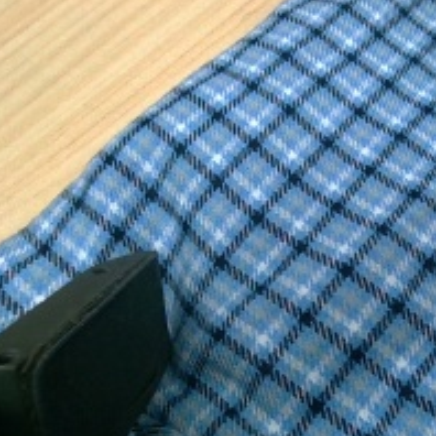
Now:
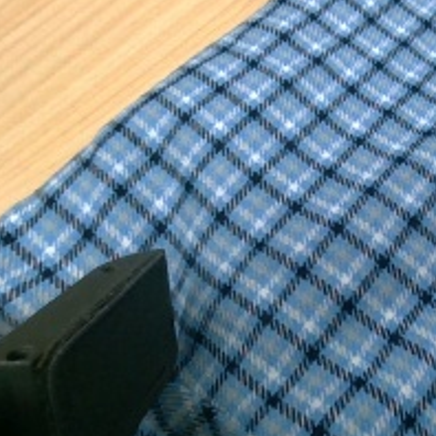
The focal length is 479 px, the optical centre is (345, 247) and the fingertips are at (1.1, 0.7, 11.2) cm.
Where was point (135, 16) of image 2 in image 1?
[127, 31]
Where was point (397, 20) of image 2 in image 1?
[406, 35]
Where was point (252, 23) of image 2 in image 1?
[251, 40]
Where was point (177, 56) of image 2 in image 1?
[172, 73]
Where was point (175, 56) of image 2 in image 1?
[169, 73]
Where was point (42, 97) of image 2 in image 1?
[29, 120]
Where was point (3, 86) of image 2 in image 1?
out of view
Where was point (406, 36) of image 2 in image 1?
[415, 51]
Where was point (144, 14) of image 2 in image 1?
[137, 29]
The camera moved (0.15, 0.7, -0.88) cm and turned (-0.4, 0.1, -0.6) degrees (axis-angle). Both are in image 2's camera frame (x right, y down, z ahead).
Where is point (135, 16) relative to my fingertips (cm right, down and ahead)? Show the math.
In image 1: (127, 31)
Lens distortion: small
Corrected for the turn = (127, 31) rotated by (0.4, -0.1, 0.6) degrees = (128, 25)
Shift in y = 25 - 16 = 9 px, too small to triangulate
Depth by eye: about 15.4 cm
Right of the camera = (x - centre x) * depth / focal length = (135 - 345) * 15.4 / 479 = -6.8 cm
Down from the camera = (y - centre y) * depth / focal length = (16 - 247) * 15.4 / 479 = -7.4 cm
From the fingertips = (right, down, depth) - fingertips = (-6.8, -7.4, 15.4) - (1.1, 0.7, 11.2) = (-7.9, -8.1, 4.2) cm
Between the fingers? no
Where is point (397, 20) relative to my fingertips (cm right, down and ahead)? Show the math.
In image 1: (406, 35)
Lens distortion: small
Corrected for the turn = (406, 35) rotated by (0.4, -0.1, 0.6) degrees = (408, 32)
Shift in y = 32 - 20 = 12 px
Pixels from centre = 32 - 247 = -215 px
Depth = (focal length * move down - pixels from centre * move ahead) / shift = (479 * 0.7 - (-215) * (-0.88)) / 12 = (335.3 - 189.2) / 12 = 146.1 / 12 = 12.2 cm
Right of the camera = (x - centre x) * depth / focal length = (397 - 345) * 12.2 / 479 = 1.3 cm
Down from the camera = (y - centre y) * depth / focal length = (20 - 247) * 12.2 / 479 = -5.8 cm
From the fingertips = (right, down, depth) - fingertips = (1.3, -5.8, 12.2) - (1.1, 0.7, 11.2) = (0.2, -6.5, 1.0) cm
Between the fingers? no
